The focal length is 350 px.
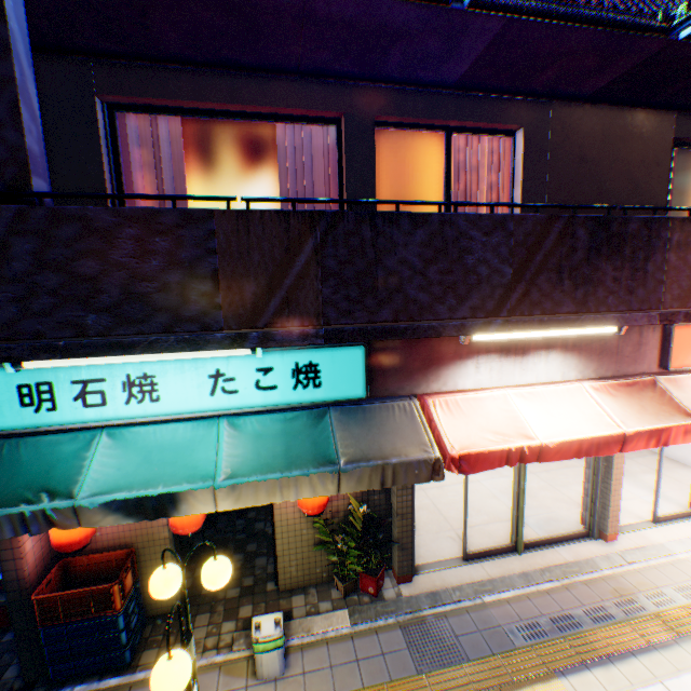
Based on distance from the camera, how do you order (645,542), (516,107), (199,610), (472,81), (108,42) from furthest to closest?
1. (645,542)
2. (199,610)
3. (516,107)
4. (472,81)
5. (108,42)

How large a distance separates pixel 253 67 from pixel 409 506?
6.25 m

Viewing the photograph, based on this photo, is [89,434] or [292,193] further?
[292,193]

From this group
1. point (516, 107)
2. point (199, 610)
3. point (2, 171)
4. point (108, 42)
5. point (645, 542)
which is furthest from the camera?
point (645, 542)

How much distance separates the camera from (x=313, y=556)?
5570 millimetres

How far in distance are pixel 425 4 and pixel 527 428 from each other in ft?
15.4

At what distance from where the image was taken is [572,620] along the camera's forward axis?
4.88 m

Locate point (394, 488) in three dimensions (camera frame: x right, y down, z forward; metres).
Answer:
(0.76, 2.23, 5.38)

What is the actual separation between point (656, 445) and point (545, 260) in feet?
11.1

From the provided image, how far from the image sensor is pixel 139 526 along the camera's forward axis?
195 inches

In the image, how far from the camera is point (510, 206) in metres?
3.56

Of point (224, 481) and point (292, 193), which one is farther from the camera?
point (292, 193)

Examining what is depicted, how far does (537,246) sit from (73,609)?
6.84 meters

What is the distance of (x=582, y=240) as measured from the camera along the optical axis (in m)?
3.73

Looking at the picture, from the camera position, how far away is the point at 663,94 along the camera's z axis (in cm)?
484

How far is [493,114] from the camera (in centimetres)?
471

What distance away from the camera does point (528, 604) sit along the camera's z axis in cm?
516

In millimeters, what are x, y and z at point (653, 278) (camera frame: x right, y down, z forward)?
(3557, -779, 3986)

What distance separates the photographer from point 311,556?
556 cm

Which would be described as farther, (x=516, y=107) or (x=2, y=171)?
(x=516, y=107)

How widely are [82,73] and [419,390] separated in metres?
5.35

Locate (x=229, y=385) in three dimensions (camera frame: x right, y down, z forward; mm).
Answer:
(-1405, 490, 4184)

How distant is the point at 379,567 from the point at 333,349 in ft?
12.1
